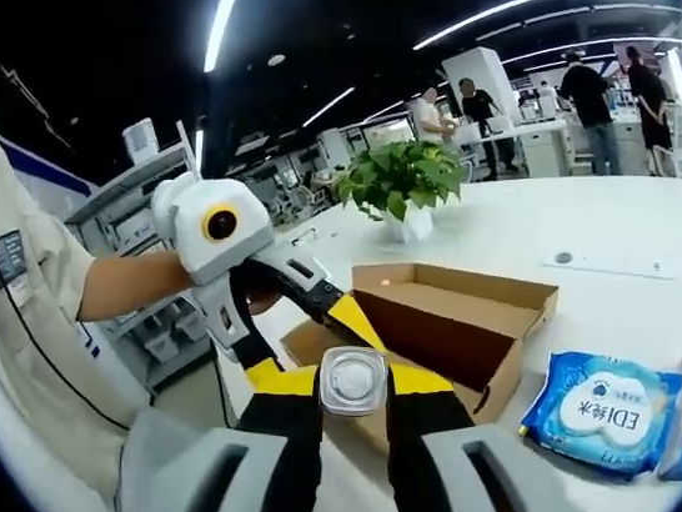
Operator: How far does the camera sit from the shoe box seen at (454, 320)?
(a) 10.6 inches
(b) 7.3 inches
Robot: a
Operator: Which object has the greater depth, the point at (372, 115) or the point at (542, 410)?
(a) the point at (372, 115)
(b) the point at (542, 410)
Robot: a
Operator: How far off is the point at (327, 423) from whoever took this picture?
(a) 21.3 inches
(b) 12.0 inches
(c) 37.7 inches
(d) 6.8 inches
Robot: b
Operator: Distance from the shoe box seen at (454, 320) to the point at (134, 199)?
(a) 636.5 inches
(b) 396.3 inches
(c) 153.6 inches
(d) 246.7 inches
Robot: c
